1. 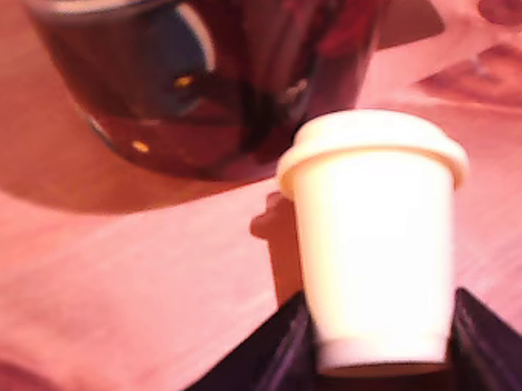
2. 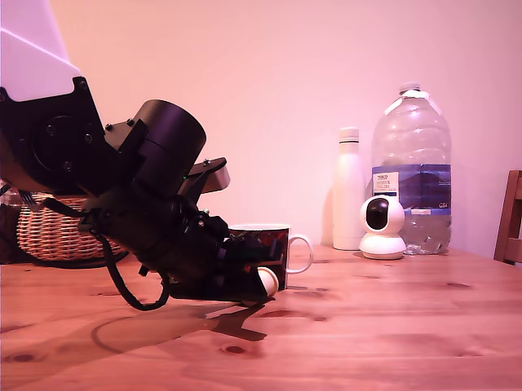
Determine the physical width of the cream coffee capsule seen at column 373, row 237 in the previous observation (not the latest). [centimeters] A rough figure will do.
~3 centimetres
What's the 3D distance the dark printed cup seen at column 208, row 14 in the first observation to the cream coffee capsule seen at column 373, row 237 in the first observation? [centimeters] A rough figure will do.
~4 centimetres
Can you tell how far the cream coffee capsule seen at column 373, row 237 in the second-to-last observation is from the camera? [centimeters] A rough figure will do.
~12 centimetres
